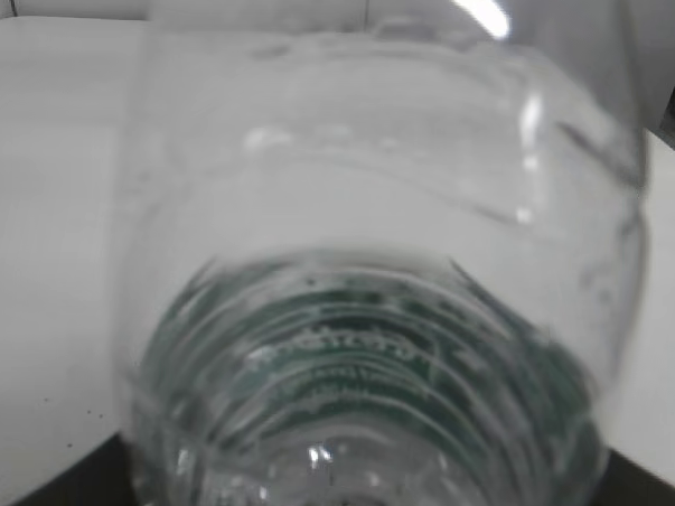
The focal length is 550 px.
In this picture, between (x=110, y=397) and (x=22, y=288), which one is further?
(x=22, y=288)

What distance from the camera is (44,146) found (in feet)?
1.105

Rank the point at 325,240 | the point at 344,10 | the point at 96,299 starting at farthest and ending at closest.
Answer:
the point at 344,10, the point at 325,240, the point at 96,299

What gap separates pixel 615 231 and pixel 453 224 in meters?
0.082

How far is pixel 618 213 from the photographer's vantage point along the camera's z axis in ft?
0.978

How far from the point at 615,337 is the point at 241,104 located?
28.5cm

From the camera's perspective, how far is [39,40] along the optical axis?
0.533 metres

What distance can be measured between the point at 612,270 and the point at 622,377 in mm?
65

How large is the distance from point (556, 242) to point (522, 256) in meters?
0.025

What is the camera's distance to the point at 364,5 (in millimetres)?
621

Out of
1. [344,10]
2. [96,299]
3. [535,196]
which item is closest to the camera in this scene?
[96,299]

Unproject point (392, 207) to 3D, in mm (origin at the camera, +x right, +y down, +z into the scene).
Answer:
(29, -24, 286)

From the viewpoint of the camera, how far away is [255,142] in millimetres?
342

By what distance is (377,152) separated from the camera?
1.107 ft

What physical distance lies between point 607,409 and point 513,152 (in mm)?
199

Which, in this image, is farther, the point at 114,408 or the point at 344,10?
the point at 344,10

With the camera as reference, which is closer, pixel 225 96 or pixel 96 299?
pixel 96 299

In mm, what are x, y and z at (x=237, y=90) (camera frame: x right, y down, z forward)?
(-76, -124, 415)

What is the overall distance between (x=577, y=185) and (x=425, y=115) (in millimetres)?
117

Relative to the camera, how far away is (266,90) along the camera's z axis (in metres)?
0.418

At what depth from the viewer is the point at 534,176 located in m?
0.325

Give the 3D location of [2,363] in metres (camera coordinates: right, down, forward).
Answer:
(-0.114, 0.038, 0.190)

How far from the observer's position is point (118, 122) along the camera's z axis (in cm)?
37.2
